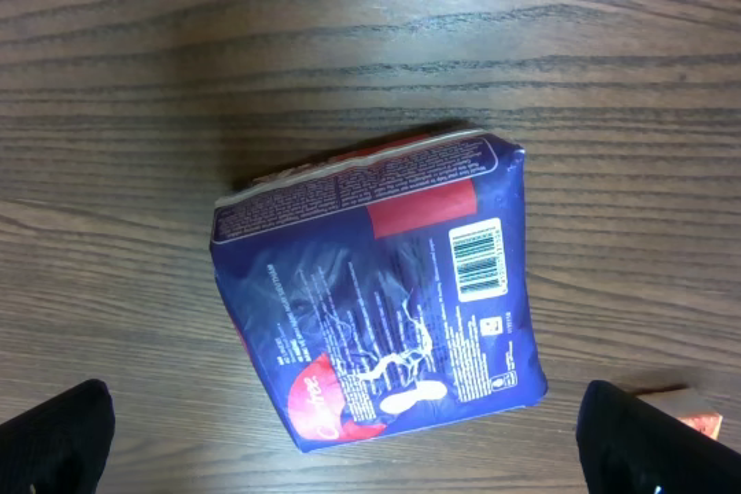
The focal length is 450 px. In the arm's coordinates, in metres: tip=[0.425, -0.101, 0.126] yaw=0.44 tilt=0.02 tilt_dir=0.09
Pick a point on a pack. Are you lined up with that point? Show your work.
Pack: pixel (367, 244)
Going straight down, the gripper lands at: (329, 250)
Offset right in the image ≈ 0.013 m
Offset up in the image ≈ 0.003 m
Image right, in the arm's axes = (cos(yaw), sin(yaw)) = (cos(0.44), sin(0.44)) = (0.905, 0.426)
Image up, in the arm's axes = (-sin(yaw), cos(yaw)) = (-0.426, 0.905)
Move = offset right × image right + offset up × image up = 0.013 × (0.905, 0.426) + 0.003 × (-0.426, 0.905) = (0.010, 0.008) m
New position = tip + move = (0.425, -0.101) + (0.010, 0.008) = (0.435, -0.093) m
Distance to move = √(0.010² + 0.008²) = 0.013 m
Lined up (within 0.02 m)? 0.013 < 0.02, so yes
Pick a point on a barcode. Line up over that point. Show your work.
Barcode: pixel (476, 239)
Going straight down, the gripper lands at: (329, 250)
Offset right in the image ≈ 0.053 m
Offset up in the image ≈ 0.005 m
Image right, in the arm's axes = (cos(yaw), sin(yaw)) = (cos(0.44), sin(0.44)) = (0.905, 0.426)
Image up, in the arm's axes = (-sin(yaw), cos(yaw)) = (-0.426, 0.905)
Move = offset right × image right + offset up × image up = 0.053 × (0.905, 0.426) + 0.005 × (-0.426, 0.905) = (0.046, 0.027) m
New position = tip + move = (0.425, -0.101) + (0.046, 0.027) = (0.471, -0.074) m
Distance to move = √(0.046² + 0.027²) = 0.053 m
Lined up before the move (within 0.02 m)? 0.053 ≥ 0.02, so no
